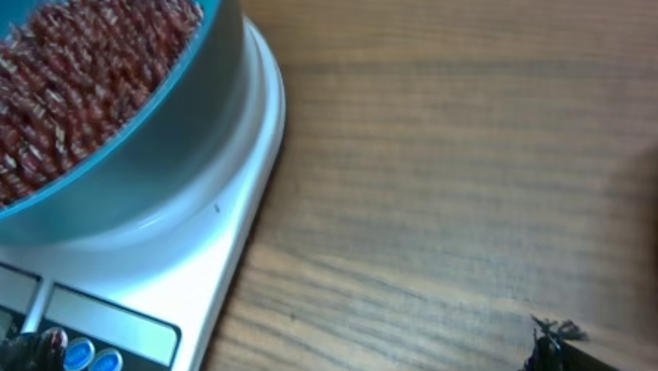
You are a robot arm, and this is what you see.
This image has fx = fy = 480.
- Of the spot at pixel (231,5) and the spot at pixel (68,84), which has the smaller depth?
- The spot at pixel (231,5) is closer.
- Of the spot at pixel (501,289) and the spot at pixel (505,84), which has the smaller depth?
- The spot at pixel (501,289) is closer.
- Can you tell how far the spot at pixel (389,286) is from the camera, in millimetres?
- I'd say 203 millimeters.
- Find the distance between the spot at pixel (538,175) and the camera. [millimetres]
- Somewhere near 213 millimeters.
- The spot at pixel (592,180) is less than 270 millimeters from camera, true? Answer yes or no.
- yes
